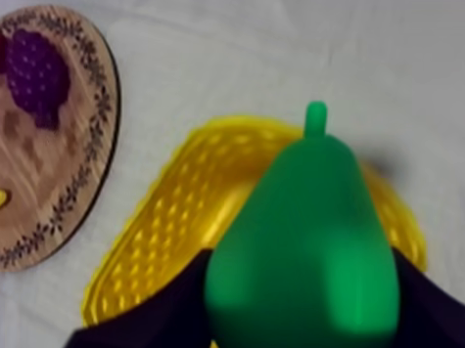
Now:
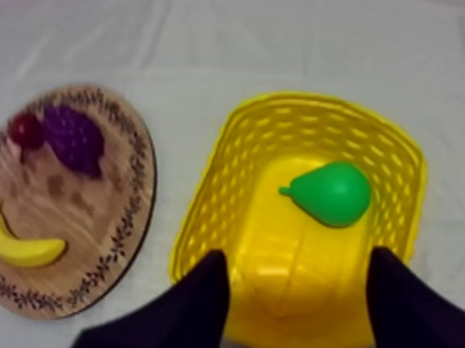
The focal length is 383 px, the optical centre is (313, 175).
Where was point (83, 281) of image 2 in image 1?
[18, 243]
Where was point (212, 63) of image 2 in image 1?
[219, 16]
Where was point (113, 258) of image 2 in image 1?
[50, 230]
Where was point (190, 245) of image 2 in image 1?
[115, 274]
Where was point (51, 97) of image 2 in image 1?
[29, 16]
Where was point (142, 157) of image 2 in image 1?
[103, 121]
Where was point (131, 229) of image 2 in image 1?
[74, 203]
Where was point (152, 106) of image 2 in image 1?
[133, 54]
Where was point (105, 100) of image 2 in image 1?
[82, 37]
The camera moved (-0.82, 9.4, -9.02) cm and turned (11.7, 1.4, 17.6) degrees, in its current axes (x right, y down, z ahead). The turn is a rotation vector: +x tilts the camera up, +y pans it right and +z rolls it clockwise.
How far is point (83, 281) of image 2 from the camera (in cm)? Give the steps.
In image 1: (18, 243)
Lens distortion: too large to triangulate
Depth by eye ~ 34.3 cm
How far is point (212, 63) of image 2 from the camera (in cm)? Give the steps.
In image 1: (219, 16)
Lens distortion: too large to triangulate
Depth by eye ~ 45.9 cm
